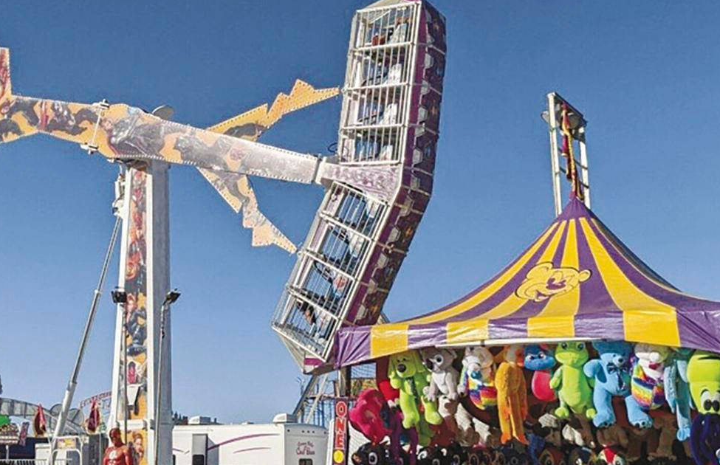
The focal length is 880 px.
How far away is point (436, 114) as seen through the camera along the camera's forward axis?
21519 mm

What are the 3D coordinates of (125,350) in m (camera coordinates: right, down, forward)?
(-6.67, 3.38, 25.00)

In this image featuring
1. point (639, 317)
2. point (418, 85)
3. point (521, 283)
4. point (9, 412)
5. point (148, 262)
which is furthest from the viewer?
point (9, 412)

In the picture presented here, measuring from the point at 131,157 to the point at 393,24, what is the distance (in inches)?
355

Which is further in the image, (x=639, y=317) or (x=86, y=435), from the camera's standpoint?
(x=86, y=435)

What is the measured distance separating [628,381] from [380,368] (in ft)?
12.8

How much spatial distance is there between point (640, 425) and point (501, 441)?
3353mm

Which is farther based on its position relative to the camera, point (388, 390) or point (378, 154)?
point (378, 154)

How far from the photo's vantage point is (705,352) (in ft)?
34.8

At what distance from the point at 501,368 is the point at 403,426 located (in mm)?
2147

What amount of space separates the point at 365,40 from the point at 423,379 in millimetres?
11199

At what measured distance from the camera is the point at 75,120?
86.0 feet

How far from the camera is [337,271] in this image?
21574 mm

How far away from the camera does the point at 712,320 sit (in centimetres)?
1034

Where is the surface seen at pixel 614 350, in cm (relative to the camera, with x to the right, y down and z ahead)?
(326, 152, 1132)

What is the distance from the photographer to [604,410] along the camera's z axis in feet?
37.8

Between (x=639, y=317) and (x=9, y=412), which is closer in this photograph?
(x=639, y=317)

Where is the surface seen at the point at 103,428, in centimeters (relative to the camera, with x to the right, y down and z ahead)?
(-1034, 791, 3540)

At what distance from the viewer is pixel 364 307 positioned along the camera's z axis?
21.4 metres

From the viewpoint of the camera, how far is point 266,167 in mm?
23802

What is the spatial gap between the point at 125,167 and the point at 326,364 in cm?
949

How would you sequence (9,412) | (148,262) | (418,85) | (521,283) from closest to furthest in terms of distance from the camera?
(521,283)
(418,85)
(148,262)
(9,412)

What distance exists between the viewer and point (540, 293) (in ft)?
42.4
